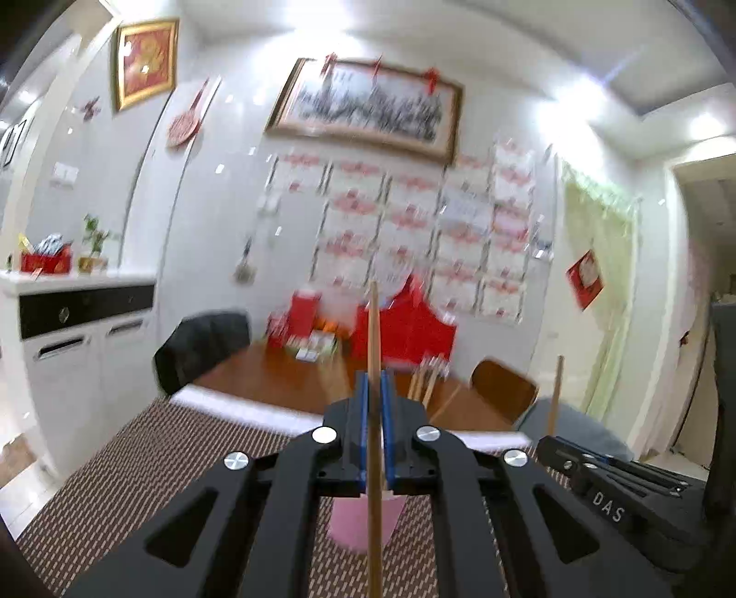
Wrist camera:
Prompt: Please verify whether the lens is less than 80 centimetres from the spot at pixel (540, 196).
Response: No

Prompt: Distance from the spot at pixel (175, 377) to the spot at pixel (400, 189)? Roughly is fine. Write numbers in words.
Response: One hundred eight centimetres

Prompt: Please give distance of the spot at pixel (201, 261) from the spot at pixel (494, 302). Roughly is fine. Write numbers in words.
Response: One hundred thirty-four centimetres

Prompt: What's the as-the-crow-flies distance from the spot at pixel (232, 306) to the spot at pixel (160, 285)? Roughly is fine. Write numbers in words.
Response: Forty-two centimetres

